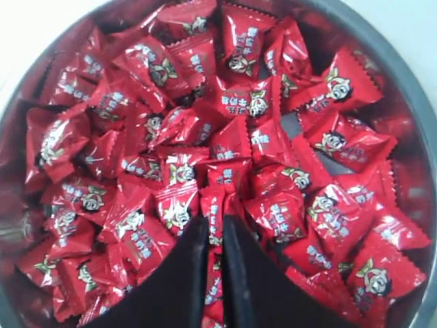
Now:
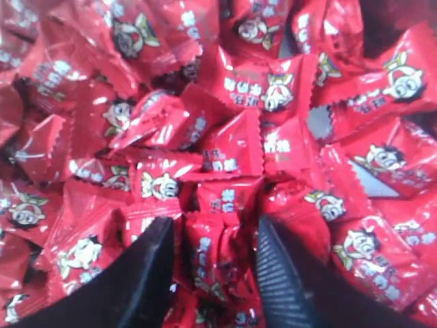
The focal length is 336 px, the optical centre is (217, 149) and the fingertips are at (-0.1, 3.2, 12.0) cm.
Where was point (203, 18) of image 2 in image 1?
[205, 59]
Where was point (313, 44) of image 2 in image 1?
[277, 69]
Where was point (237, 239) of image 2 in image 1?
[235, 202]
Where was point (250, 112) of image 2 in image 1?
[239, 117]
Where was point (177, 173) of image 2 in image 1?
[193, 162]
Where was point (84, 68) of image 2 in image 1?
[131, 96]
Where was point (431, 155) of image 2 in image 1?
[364, 136]
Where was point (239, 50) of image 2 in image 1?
[230, 78]
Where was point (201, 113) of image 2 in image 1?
[207, 120]
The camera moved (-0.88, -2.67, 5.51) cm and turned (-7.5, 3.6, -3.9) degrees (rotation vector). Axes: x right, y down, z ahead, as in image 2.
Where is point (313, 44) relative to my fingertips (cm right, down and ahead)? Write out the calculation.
Same point in image 1: (277, 69)
Lens distortion: small
Without the rotation = (277, 69) rotated by (7.5, -3.6, 3.9) degrees = (264, 26)
Disparity in x = 264 - 313 = -49 px
Pixels from centre = 264 - 217 = 47 px
Depth = (focal length * move right - pixels from centre * move ahead) / disparity = (336 * (-0.88) - 47 * 5.51) / (-49) = (-295.68 - 258.97) / (-49) = -554.65 / (-49) = 11.3 cm
Right of the camera = (x - centre x) * depth / focal length = (313 - 217) * 11.3 / 336 = 3.2 cm
Down from the camera = (y - centre y) * depth / focal length = (44 - 149) * 11.3 / 336 = -3.5 cm
Offset = (right, down, depth) - fingertips = (3.2, -3.5, 11.3) - (-0.1, 3.2, 12.0) = (3.3, -6.7, -0.7) cm
Between the fingers? no
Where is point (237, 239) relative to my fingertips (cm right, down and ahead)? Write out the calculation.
Same point in image 1: (235, 202)
Lens distortion: small
Without the rotation = (235, 202) rotated by (7.5, -3.6, 3.9) degrees = (212, 158)
Disparity in y = 158 - 239 = -81 px
Pixels from centre = 158 - 149 = 9 px
Depth = (focal length * move down - pixels from centre * move ahead) / disparity = (336 * (-2.67) - 9 * 5.51) / (-81) = (-897.12 - 49.59) / (-81) = -946.71 / (-81) = 11.7 cm
Right of the camera = (x - centre x) * depth / focal length = (237 - 217) * 11.7 / 336 = 0.7 cm
Down from the camera = (y - centre y) * depth / focal length = (239 - 149) * 11.7 / 336 = 3.1 cm
Offset = (right, down, depth) - fingertips = (0.7, 3.1, 11.7) - (-0.1, 3.2, 12.0) = (0.8, -0.1, -0.3) cm
Between the fingers? yes
